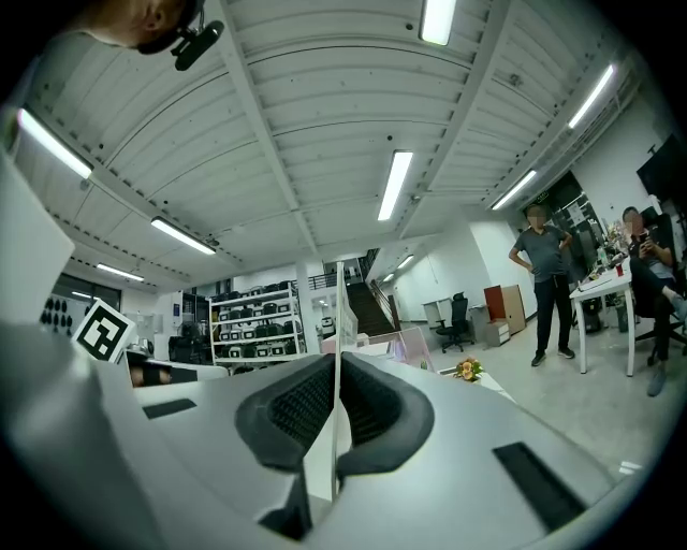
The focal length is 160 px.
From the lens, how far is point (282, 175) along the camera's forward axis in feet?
5.152

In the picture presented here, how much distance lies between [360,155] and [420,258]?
13.013 ft

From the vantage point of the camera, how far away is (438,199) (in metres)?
2.696

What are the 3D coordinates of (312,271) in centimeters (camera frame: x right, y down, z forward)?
(-138.5, -4.5, 774.0)

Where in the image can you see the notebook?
[338, 339]

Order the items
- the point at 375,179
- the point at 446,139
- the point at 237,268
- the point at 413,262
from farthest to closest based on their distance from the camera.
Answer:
1. the point at 413,262
2. the point at 237,268
3. the point at 375,179
4. the point at 446,139

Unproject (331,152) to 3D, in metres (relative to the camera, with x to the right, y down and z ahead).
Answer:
(-0.118, -1.355, 1.585)

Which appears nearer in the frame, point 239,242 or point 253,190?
point 253,190

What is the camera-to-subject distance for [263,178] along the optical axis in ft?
5.647

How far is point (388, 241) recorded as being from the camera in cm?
371.4

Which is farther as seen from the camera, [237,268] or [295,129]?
[237,268]

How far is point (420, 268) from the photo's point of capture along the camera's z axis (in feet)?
16.054

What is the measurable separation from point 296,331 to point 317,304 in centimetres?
515.4

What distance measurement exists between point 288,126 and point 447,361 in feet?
12.685

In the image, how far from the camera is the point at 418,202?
98.40 inches

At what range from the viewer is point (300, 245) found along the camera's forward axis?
3572mm

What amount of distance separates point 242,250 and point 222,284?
488.7cm

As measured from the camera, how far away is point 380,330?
5.452 metres
